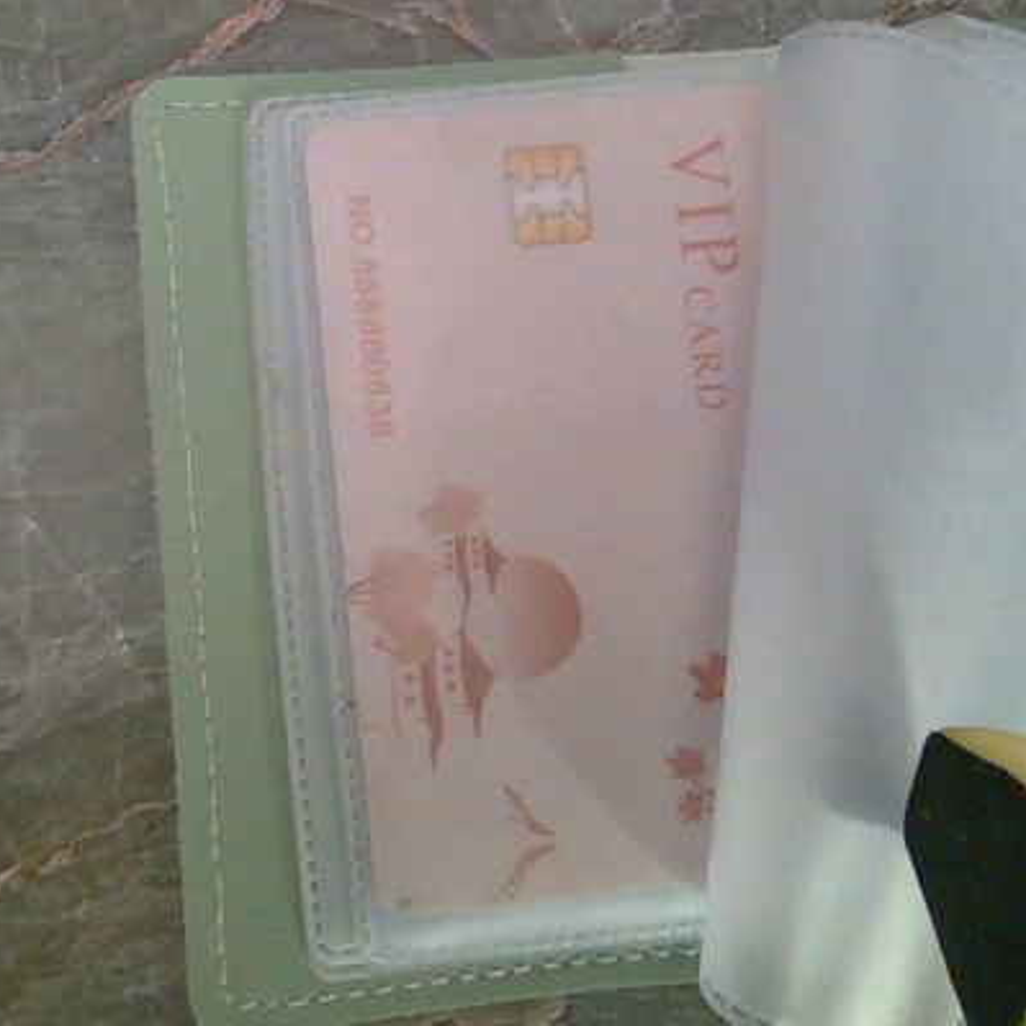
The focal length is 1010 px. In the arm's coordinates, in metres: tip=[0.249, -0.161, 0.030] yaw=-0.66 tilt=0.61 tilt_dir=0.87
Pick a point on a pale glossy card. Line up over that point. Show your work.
Pale glossy card: pixel (541, 261)
Where the gripper would land: (410, 759)
Error right in the picture ~ 0.015 m
Error up in the picture ~ 0.054 m
Picture right, in the arm's axes = (cos(yaw), sin(yaw)) = (cos(-0.66), sin(-0.66)) = (0.790, -0.613)
Picture up, in the arm's axes = (-sin(yaw), cos(yaw)) = (0.613, 0.790)
Move = error right * picture right + error up * picture up = 0.015 * (0.790, -0.613) + 0.054 * (0.613, 0.790) = (0.045, 0.033) m
New position = tip + move = (0.249, -0.161) + (0.045, 0.033) = (0.294, -0.128) m
Length of the move = sqrt(0.045**2 + 0.033**2) = 0.056 m
Lined up to begin with (within 0.02 m)? 0.056 >= 0.02, so no
